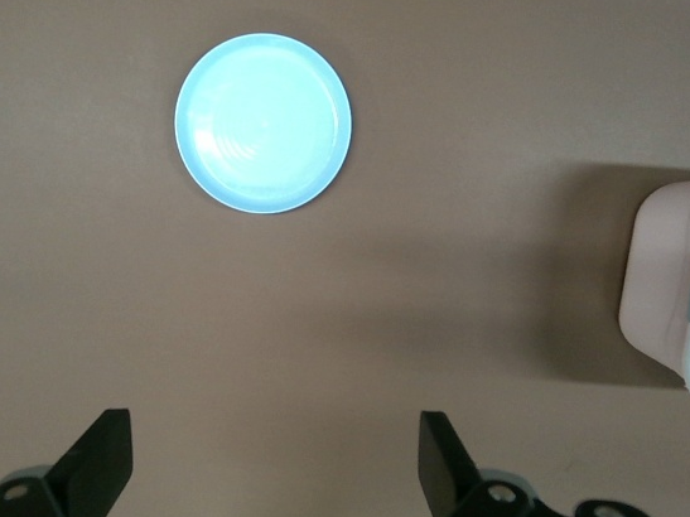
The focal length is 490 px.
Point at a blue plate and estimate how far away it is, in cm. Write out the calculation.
Location: (264, 116)
Opposite edges: (263, 34), (263, 212)
Size in pixels = 212 − 34 = 178 px
Actual size ≈ 18.4 cm
Distance = focal length × actual size ÷ size in pixels = 490 × 18.4 ÷ 178 = 50.7 cm
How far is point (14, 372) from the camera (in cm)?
56.1
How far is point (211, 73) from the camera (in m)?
0.51
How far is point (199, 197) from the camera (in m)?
0.54
